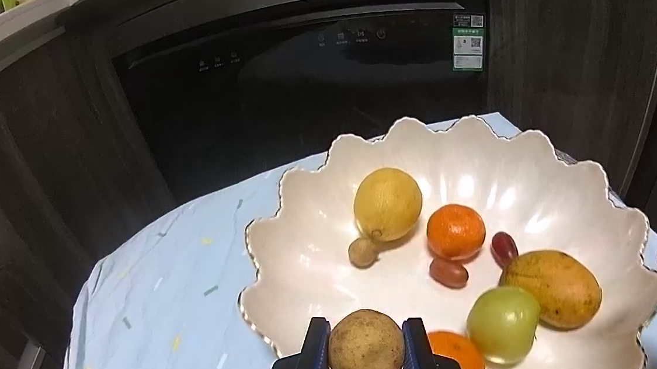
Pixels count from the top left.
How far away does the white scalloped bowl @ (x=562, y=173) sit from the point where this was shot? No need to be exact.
~0.27m
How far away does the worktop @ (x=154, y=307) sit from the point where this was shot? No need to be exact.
~0.28m
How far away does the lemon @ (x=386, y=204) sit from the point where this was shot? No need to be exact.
~0.27m
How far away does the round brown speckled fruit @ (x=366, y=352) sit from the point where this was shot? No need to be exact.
~0.10m
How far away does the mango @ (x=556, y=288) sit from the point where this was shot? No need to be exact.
~0.21m
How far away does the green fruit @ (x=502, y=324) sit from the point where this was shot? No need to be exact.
~0.19m
